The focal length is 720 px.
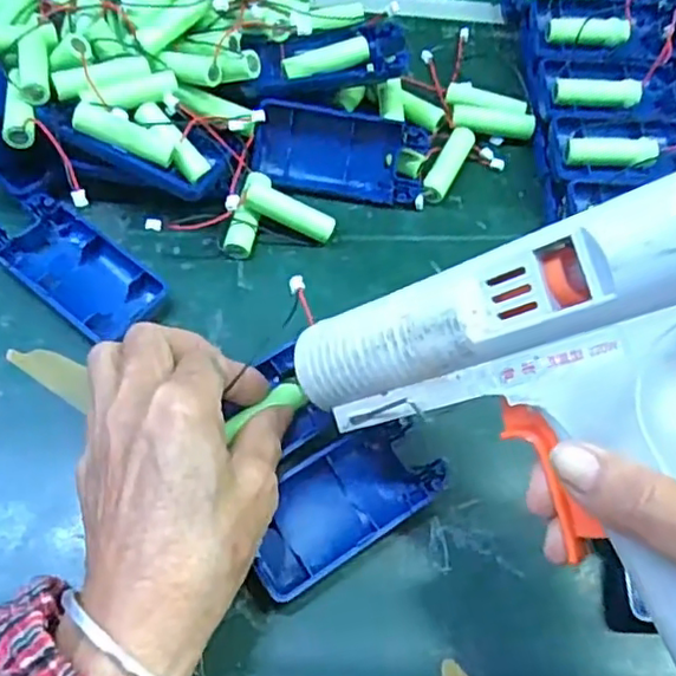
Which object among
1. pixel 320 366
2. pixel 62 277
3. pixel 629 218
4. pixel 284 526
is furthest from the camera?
pixel 62 277

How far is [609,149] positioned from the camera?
1.308ft

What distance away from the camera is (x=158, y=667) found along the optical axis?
22.5cm

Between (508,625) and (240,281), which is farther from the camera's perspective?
(240,281)

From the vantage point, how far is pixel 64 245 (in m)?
0.373

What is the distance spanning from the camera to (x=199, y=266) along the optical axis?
0.379 meters

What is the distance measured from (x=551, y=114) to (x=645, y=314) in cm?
23.1

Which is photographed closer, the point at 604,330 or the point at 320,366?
the point at 604,330

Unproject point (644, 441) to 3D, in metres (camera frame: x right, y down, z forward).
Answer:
(0.094, 0.032, 0.221)

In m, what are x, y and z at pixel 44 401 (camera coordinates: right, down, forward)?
(-0.137, 0.029, 0.335)

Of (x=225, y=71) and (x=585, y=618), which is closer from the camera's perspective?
(x=585, y=618)

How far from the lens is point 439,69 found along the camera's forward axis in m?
0.457

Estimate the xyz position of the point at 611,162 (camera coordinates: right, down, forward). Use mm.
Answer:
(150, -96, 394)

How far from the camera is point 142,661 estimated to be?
22.3 centimetres

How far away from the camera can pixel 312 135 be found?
40.1cm

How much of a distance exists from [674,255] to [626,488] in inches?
2.74

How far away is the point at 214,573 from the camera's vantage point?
0.238 m

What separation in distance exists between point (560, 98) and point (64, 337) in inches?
12.05

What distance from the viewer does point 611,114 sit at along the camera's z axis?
0.409 meters

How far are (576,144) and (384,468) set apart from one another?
0.213 m

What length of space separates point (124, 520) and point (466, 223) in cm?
25.0

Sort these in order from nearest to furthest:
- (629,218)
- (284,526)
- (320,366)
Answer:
1. (629,218)
2. (320,366)
3. (284,526)

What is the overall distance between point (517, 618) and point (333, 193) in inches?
9.36
